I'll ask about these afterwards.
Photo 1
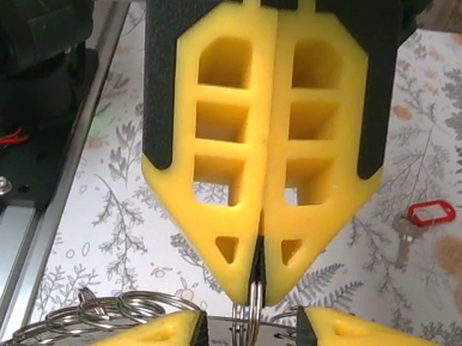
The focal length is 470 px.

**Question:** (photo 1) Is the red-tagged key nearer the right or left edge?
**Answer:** Right

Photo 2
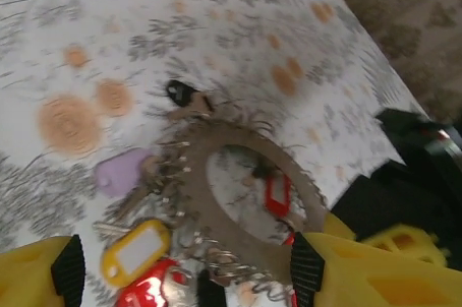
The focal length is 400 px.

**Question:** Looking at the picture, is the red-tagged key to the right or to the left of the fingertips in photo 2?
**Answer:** Left

